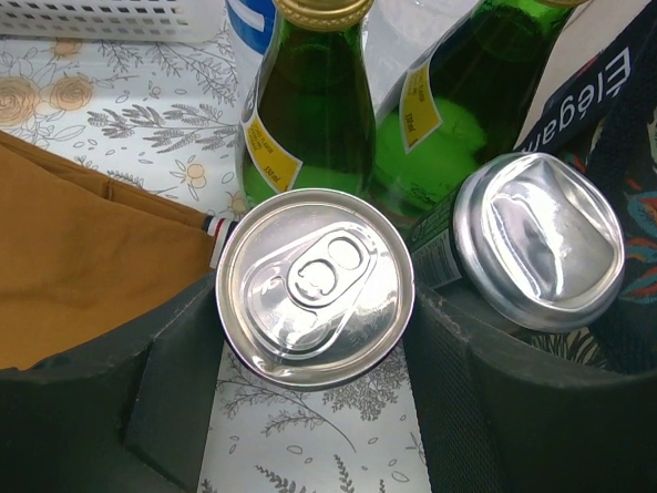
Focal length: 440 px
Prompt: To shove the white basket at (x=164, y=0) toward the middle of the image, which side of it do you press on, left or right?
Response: left

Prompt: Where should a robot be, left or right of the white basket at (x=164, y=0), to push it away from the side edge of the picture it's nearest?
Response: left

